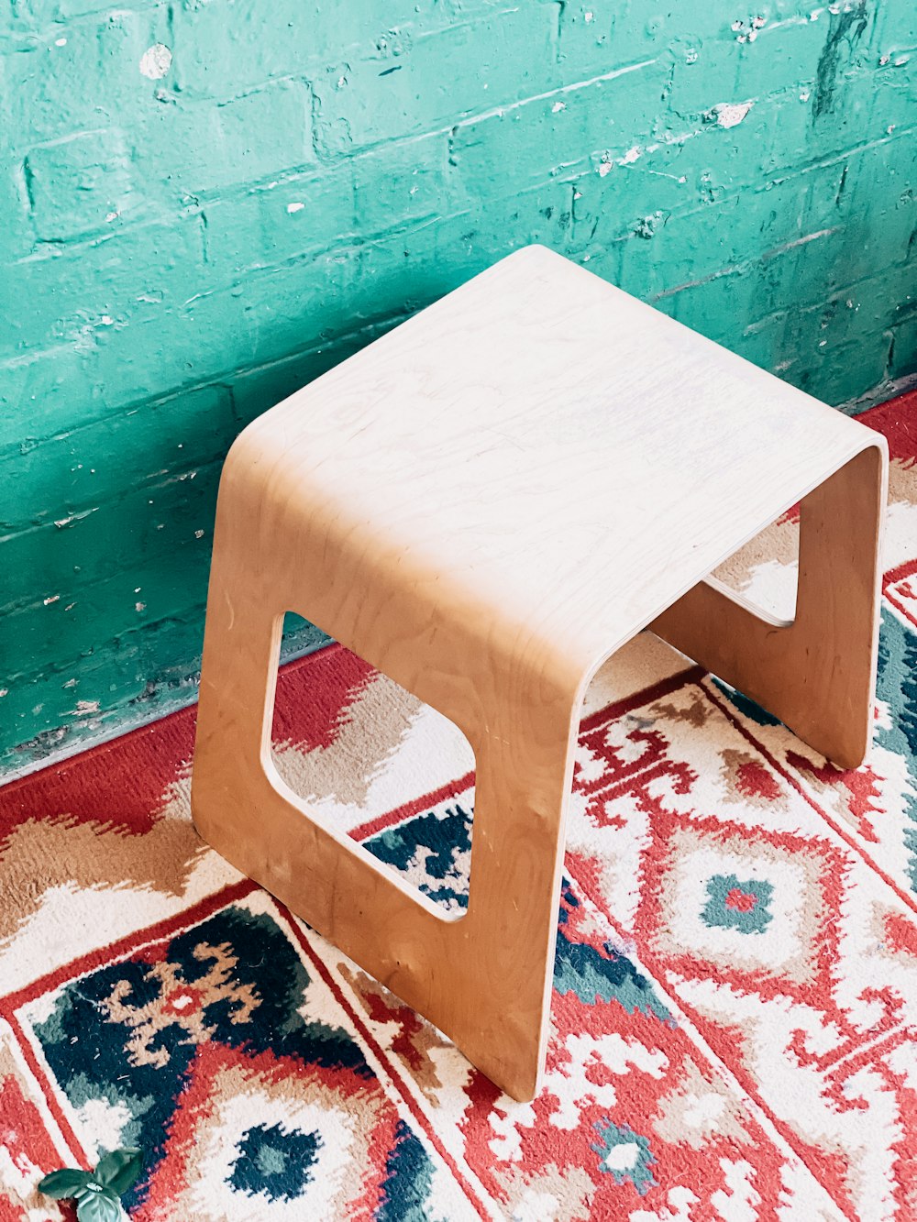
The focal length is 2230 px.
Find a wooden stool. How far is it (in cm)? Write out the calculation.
Location: (516, 594)
Opposite edges: (296, 912), (700, 337)
Apparent span = √((700 - 296)² + (912 - 337)²) = 703 px
Actual span ≈ 54.1 cm
Distance = focal length × actual span / apparent span = 2230 × 54.1 / 703 = 171.6 cm
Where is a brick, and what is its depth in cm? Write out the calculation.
Location: (557, 129)
Opposite edges: (455, 164), (663, 88)
Apparent span = √((663 - 455)² + (164 - 88)²) = 221 px
Actual span ≈ 18.9 cm
Distance = focal length × actual span / apparent span = 2230 × 18.9 / 221 = 190.7 cm
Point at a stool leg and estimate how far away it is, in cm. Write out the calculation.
Location: (343, 876)
Opposite edges: (215, 534), (543, 1062)
Apparent span = √((543 - 215)² + (1062 - 534)²) = 622 px
Actual span ≈ 48.6 cm
Distance = focal length × actual span / apparent span = 2230 × 48.6 / 622 = 174.2 cm
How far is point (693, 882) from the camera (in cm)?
191.6
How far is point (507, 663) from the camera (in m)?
1.587
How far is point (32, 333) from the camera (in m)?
1.734
